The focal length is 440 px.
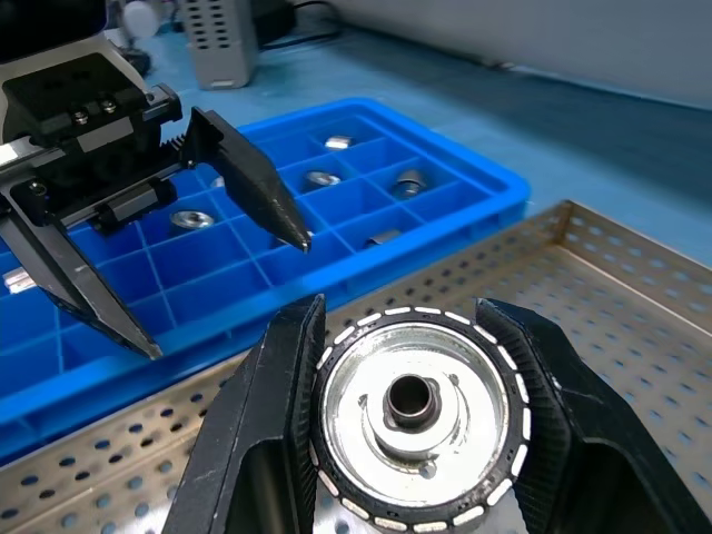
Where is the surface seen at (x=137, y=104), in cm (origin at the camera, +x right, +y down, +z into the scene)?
(-7.9, -6.1, 16.2)

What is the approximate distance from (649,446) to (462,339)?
0.031 m

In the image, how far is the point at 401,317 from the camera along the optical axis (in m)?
0.084

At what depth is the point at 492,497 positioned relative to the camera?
0.217 ft

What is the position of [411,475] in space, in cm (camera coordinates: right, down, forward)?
(1.0, 3.4, 7.1)

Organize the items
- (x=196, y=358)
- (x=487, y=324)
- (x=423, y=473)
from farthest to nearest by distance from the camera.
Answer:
(x=196, y=358), (x=487, y=324), (x=423, y=473)

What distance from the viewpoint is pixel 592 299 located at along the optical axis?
28.8 centimetres

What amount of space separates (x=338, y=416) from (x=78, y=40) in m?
0.156

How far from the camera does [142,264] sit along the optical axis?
0.282m

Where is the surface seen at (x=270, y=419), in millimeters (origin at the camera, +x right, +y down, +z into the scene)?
(-11, 21, 62)

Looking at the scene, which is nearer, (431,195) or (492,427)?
(492,427)

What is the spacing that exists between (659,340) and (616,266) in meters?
0.059

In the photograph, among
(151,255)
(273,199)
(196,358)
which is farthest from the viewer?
(151,255)

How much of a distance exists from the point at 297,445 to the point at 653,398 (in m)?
0.245

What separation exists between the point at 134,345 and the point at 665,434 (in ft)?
0.814

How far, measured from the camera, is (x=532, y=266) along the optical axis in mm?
314

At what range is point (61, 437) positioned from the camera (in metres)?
0.193

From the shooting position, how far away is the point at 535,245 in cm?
32.1

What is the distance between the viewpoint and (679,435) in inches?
8.59

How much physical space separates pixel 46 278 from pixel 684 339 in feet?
1.065

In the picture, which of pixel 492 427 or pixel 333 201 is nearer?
pixel 492 427

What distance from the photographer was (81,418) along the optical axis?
0.195 m
